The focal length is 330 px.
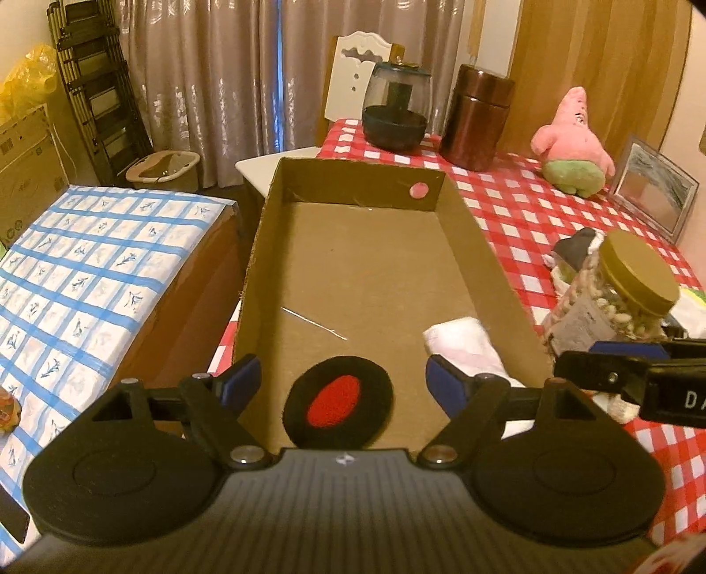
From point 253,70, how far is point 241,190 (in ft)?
2.354

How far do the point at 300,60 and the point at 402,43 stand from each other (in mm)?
487

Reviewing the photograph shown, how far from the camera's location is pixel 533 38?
1.554 feet

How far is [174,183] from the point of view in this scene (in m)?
1.532

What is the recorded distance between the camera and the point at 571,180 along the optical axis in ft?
1.749

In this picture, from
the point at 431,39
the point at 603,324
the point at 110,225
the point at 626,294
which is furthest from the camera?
the point at 431,39

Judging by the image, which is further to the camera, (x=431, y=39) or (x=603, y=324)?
(x=431, y=39)

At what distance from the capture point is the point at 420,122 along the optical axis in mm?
562

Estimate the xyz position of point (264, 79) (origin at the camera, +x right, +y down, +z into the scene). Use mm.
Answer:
(-393, -974, 1359)

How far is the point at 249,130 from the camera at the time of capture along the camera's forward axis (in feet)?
5.246

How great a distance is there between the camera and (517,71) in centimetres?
53.9

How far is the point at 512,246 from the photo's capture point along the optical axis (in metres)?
0.417

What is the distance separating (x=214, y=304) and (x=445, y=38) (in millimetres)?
1437

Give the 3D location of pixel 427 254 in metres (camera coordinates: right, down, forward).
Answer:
(0.095, -0.029, 0.375)

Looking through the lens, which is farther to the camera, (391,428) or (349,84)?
(349,84)

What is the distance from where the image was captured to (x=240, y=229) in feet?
3.471

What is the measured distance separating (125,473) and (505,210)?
21.73 inches

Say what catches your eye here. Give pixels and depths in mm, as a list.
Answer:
- cardboard tray [486, 265]: 302 mm
